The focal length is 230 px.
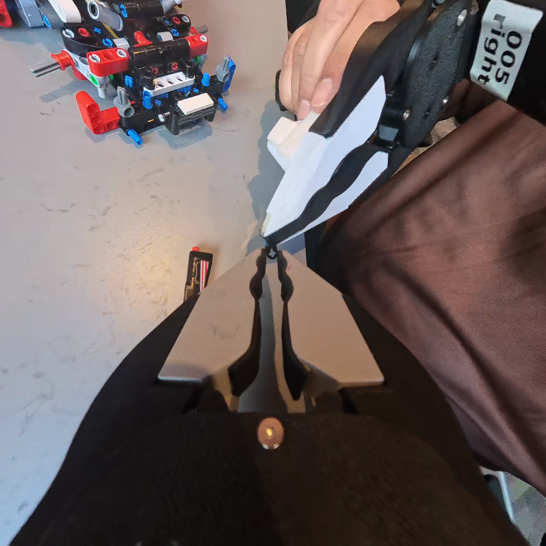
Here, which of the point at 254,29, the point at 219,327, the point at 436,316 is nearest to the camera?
the point at 219,327

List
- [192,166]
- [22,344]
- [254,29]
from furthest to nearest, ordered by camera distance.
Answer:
[254,29], [192,166], [22,344]

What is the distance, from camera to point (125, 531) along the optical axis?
3.8 centimetres

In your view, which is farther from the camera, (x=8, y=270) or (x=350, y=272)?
(x=350, y=272)

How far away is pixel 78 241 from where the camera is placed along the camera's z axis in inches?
5.14

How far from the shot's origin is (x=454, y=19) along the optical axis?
0.113 m

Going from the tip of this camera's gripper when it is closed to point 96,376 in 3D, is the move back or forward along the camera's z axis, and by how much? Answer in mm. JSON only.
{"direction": "back", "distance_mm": 31}

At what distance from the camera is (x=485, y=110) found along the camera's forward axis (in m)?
0.232

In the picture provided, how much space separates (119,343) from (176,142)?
5.65 inches

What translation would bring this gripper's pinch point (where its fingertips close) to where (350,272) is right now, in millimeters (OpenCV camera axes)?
(87, 14, 104)

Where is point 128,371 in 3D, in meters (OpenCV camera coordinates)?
(-0.042, 0.028, 0.066)

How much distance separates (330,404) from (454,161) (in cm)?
27.5

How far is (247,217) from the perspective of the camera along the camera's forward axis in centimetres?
18.4

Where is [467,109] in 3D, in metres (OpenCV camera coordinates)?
(0.232, -0.195, 0.273)

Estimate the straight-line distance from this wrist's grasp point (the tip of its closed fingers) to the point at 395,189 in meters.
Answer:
0.182

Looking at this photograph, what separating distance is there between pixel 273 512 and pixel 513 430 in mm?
237

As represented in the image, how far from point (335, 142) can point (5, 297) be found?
0.184m

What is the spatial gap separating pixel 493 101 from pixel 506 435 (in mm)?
323

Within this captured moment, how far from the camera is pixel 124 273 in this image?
13.7 cm

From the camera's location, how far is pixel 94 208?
138 millimetres

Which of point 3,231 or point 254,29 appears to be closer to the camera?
point 3,231

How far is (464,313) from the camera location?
181mm

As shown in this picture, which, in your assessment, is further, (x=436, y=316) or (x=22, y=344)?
(x=436, y=316)

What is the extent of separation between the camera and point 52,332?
0.117 metres

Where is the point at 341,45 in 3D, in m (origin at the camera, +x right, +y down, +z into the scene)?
(0.037, -0.123, 0.123)

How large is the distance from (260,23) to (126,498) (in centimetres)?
36.4

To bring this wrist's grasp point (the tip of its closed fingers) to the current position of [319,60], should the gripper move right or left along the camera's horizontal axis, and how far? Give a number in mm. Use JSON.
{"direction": "right", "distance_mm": 28}
